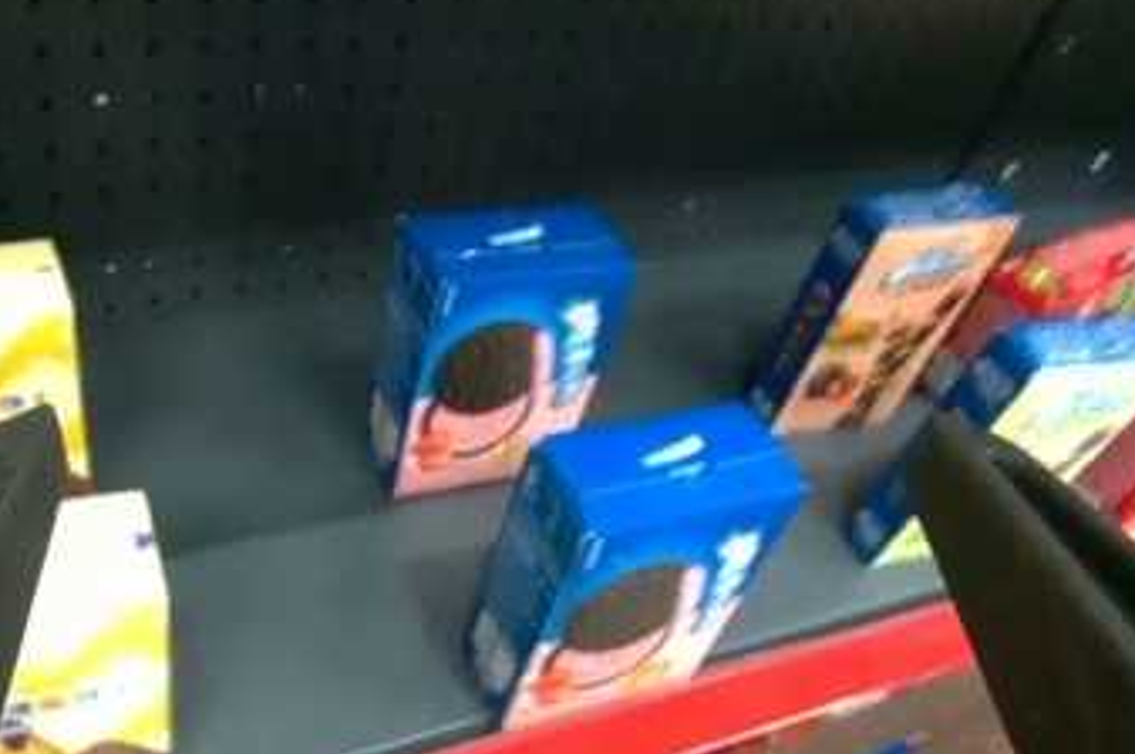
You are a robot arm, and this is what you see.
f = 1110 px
In camera coordinates, the blue cookie boxes has a depth of forty-two centimetres.
Measured across, the blue cookie boxes comes to fourteen centimetres.
